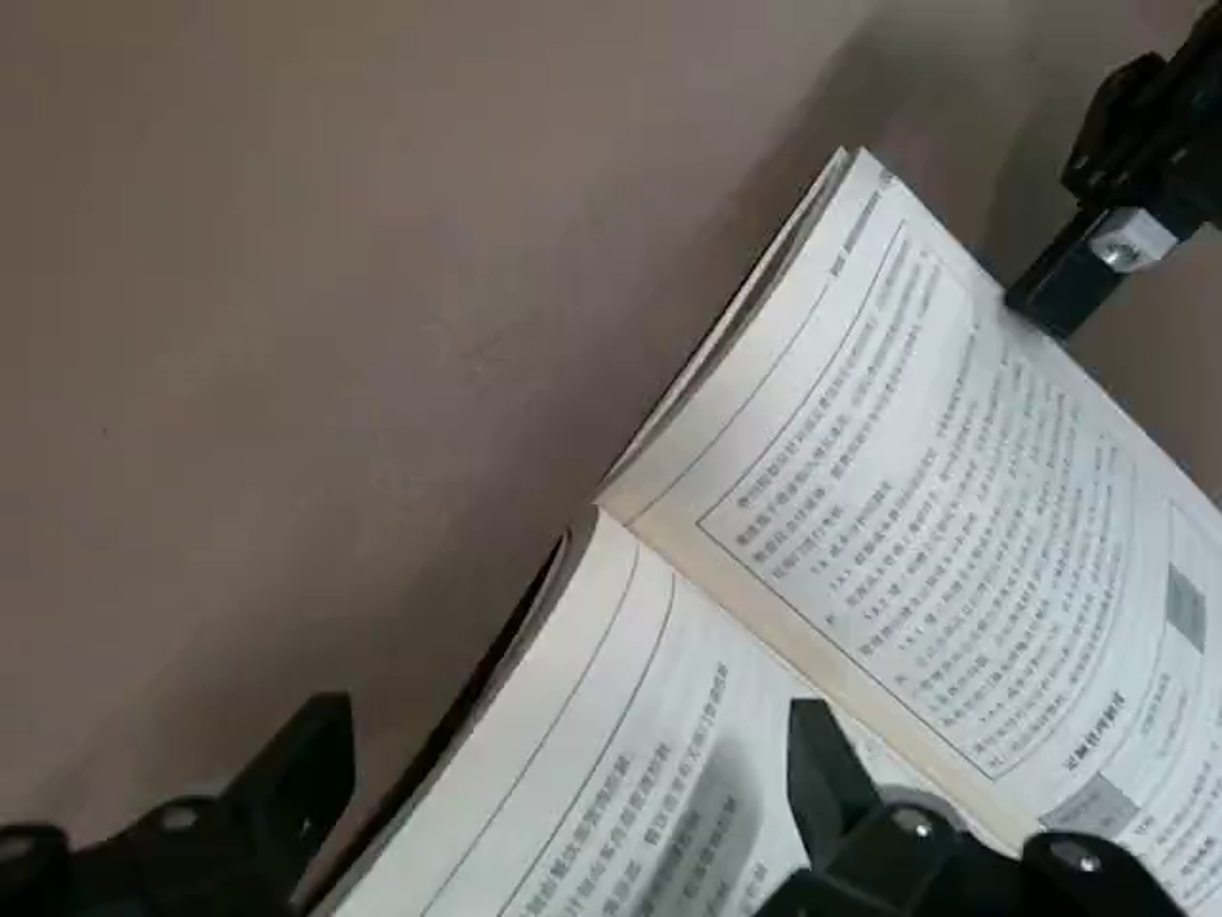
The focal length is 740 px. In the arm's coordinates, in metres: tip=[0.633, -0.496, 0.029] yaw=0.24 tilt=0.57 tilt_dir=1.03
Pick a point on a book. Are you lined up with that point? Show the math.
Book: pixel (919, 514)
Where the gripper would land: (575, 709)
Gap right in the image ≈ 0.096 m
Gap up in the image ≈ 0.049 m
Image right, in the arm's axes = (cos(yaw), sin(yaw)) = (cos(0.24), sin(0.24)) = (0.971, 0.238)
Image up, in the arm's axes = (-sin(yaw), cos(yaw)) = (-0.238, 0.971)
Move = gap right × image right + gap up × image up = 0.096 × (0.971, 0.238) + 0.049 × (-0.238, 0.971) = (0.082, 0.070) m
New position = tip + move = (0.633, -0.496) + (0.082, 0.070) = (0.715, -0.426) m
Length of the move = √(0.082² + 0.070²) = 0.108 m
Lined up (within 0.02 m)? 0.108 ≥ 0.02, so no
